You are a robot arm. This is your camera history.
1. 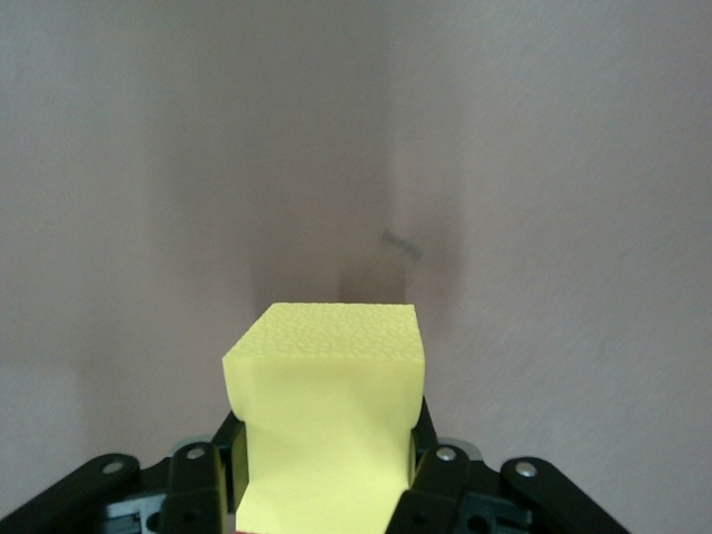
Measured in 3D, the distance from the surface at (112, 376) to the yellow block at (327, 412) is 0.154 m.
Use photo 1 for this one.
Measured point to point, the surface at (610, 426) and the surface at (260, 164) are 0.197 m apart.
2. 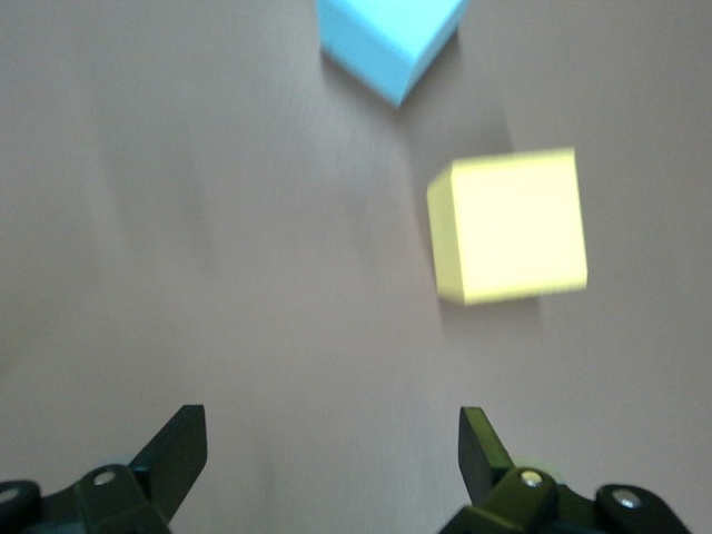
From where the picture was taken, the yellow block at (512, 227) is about 0.209 m away.
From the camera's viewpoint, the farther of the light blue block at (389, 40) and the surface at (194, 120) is the surface at (194, 120).
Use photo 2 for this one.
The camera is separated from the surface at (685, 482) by 0.274 m.
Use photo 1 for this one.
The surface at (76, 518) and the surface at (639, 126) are 0.222 m apart.
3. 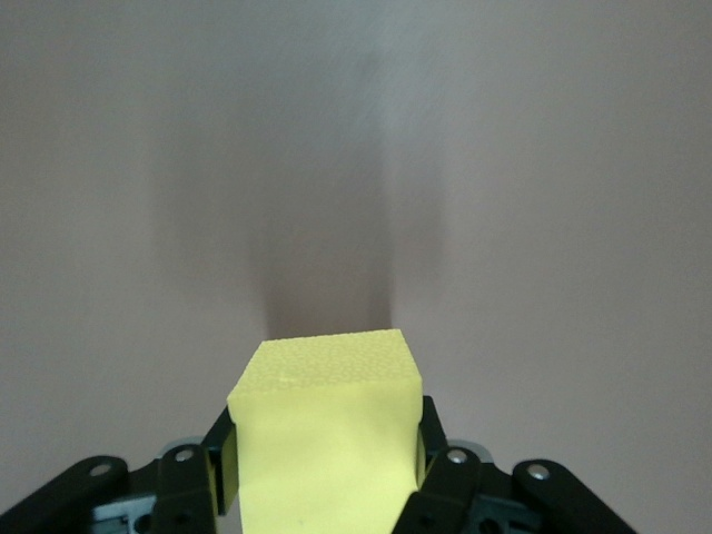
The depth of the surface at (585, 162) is 0.218 m.
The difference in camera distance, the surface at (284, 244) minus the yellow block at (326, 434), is 0.084 m.
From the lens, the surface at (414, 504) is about 0.088 m away.
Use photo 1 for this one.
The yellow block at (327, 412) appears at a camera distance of 0.132 m.
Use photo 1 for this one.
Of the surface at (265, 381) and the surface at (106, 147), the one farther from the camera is the surface at (106, 147).
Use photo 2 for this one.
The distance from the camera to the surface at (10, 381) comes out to 0.255 m.
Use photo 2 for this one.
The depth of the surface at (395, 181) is 0.262 m.
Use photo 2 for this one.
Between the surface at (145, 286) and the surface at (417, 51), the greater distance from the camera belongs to the surface at (145, 286).
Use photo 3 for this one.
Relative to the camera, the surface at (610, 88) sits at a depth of 0.216 m.
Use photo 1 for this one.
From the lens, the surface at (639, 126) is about 0.173 m away.
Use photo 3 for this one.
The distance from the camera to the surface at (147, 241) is 0.219 m.
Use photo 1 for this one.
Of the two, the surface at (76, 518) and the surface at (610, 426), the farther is the surface at (610, 426).
